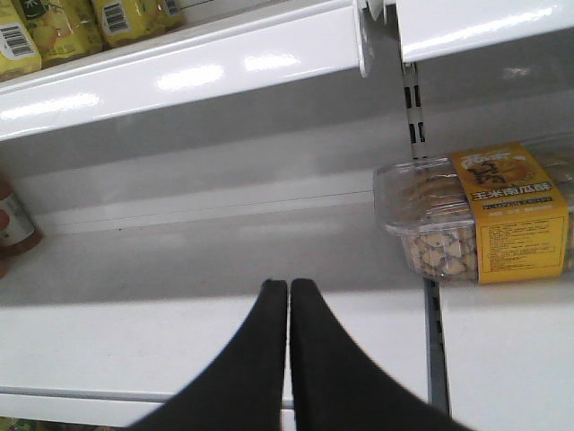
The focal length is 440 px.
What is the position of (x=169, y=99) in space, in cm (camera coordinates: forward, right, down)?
(25.3, -6.7, -6.0)

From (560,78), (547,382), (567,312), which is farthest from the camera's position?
(560,78)

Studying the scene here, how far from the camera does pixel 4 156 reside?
0.834 meters

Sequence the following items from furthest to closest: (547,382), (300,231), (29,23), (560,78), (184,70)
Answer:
(300,231)
(560,78)
(29,23)
(547,382)
(184,70)

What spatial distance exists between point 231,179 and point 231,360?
25.22 inches

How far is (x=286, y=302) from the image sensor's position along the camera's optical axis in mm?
101

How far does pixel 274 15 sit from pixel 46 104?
0.157 m

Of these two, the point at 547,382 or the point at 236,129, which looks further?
the point at 236,129

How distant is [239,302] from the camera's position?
0.533 meters

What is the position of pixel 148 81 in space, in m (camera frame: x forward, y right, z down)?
(0.254, -0.079, -0.070)

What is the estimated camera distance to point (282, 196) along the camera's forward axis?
0.698m

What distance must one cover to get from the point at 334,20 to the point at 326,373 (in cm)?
18.2

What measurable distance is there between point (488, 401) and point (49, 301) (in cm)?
60.1

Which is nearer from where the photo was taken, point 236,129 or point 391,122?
point 391,122

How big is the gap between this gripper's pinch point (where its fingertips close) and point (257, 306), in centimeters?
2.4

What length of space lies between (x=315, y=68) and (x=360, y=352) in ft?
0.555

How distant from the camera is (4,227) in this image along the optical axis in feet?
2.702

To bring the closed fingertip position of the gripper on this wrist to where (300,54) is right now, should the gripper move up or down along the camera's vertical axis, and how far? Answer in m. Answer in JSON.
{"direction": "up", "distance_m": 0.105}

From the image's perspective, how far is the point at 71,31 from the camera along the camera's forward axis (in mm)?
441

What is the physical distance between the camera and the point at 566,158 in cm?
44.5

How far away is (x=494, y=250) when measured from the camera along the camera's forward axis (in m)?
0.405

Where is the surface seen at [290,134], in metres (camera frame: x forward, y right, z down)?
(0.639, 0.004, -0.100)

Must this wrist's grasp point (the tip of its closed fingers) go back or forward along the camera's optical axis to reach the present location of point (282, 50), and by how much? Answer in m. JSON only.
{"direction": "forward", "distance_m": 0.105}

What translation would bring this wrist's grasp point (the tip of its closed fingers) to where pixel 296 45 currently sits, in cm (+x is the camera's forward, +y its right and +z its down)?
(10.2, 0.5, -10.9)

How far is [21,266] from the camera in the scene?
2.640 ft

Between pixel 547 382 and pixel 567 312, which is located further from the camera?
pixel 567 312

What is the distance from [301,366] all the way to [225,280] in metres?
0.512
